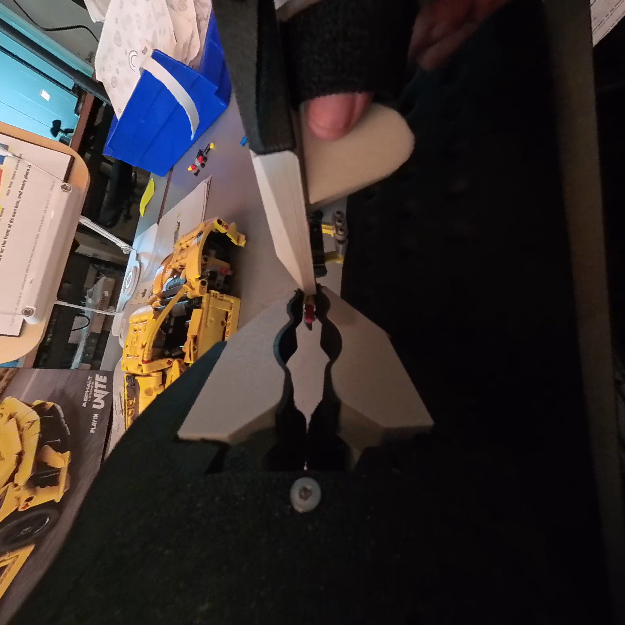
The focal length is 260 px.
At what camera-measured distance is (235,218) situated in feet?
1.010

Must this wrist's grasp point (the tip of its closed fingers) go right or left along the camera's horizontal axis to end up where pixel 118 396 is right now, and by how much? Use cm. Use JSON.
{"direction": "left", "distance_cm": 30.0}

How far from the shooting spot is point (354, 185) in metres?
0.099

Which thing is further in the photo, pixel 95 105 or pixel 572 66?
pixel 95 105

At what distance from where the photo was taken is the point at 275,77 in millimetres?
75

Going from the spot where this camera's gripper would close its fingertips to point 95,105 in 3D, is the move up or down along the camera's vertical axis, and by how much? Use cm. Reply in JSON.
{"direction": "up", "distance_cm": 120.8}

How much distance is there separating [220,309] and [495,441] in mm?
225

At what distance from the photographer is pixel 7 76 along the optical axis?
1972 mm

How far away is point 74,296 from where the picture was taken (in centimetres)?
149.3

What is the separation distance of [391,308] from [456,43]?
116 mm

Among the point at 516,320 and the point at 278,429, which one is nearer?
the point at 278,429

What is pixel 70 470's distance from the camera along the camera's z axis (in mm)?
405

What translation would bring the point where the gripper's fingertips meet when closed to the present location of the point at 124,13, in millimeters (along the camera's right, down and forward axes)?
(-299, -461, 264)

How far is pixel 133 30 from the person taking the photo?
42.1cm

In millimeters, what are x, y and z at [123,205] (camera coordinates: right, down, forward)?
(-1537, -868, 2129)

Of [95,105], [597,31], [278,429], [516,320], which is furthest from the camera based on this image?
[95,105]

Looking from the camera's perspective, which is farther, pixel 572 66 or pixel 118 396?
pixel 118 396

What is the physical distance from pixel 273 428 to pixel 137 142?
0.605m

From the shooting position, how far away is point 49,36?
9.475 feet

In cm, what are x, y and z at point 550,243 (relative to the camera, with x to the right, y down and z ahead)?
(8.5, -2.4, 9.3)

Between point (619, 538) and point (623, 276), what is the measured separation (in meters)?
0.087

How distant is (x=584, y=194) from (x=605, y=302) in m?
0.046

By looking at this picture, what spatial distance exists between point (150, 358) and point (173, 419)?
0.199 meters

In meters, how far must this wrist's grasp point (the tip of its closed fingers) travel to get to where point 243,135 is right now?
0.301

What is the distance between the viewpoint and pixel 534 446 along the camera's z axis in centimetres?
8.3

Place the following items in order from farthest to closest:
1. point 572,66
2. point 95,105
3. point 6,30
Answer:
1. point 95,105
2. point 6,30
3. point 572,66

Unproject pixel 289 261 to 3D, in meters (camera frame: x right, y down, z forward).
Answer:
(-0.010, -0.023, 0.118)
